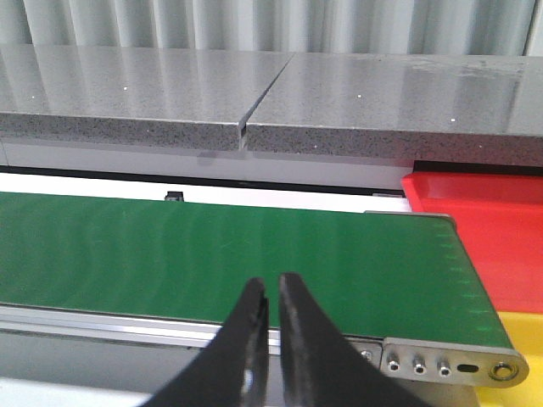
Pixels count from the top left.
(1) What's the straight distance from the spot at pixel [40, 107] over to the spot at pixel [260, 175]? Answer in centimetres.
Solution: 32.5 centimeters.
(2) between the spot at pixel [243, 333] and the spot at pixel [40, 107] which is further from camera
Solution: The spot at pixel [40, 107].
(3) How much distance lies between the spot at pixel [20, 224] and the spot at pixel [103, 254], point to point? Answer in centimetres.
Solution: 9.5 centimeters.
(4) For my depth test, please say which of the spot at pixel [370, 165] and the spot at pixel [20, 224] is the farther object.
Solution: The spot at pixel [370, 165].
